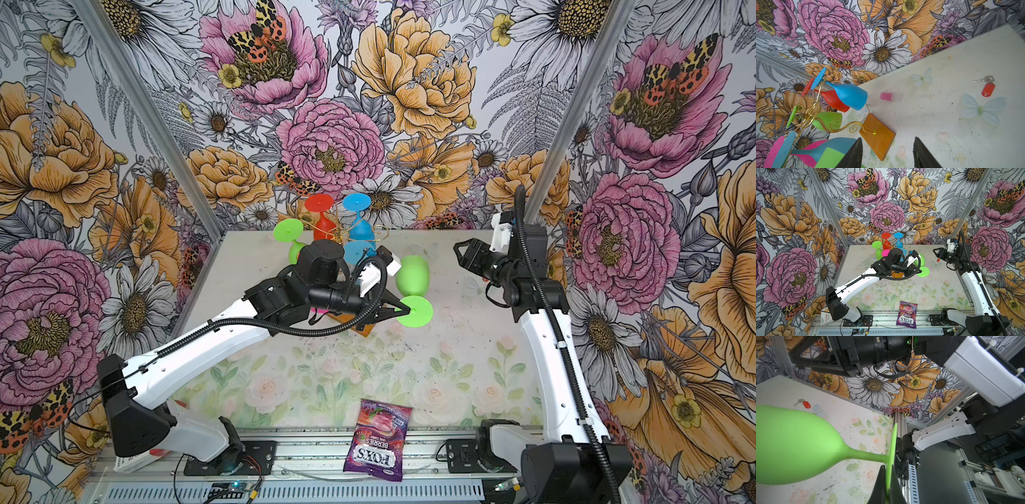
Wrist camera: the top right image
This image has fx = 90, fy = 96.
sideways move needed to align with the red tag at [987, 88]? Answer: 32.6 centimetres right
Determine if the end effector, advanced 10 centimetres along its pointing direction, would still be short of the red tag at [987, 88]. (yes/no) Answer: yes
